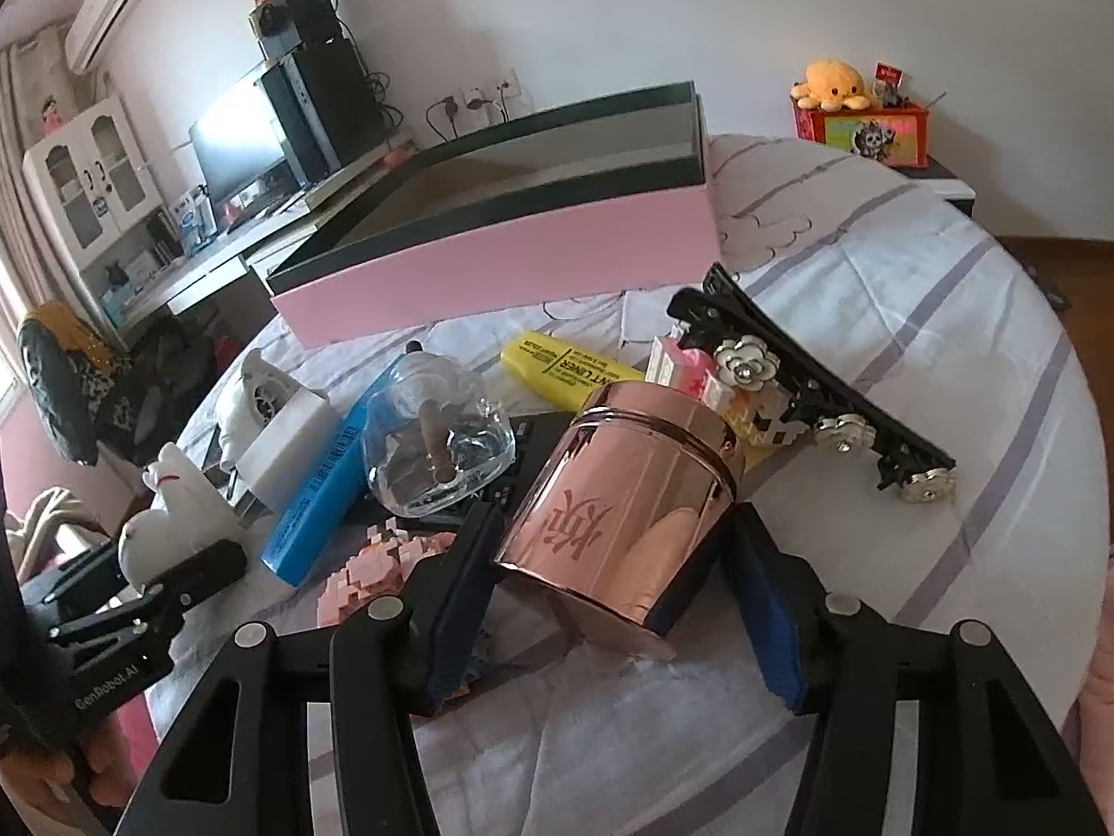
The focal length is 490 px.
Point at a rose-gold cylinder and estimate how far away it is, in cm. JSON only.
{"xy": [616, 521], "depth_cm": 9.0}
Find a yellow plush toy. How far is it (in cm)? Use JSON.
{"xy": [834, 86], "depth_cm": 86.4}
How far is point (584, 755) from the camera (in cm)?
8.7
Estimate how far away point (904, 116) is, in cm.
85.8
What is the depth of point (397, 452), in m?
0.144
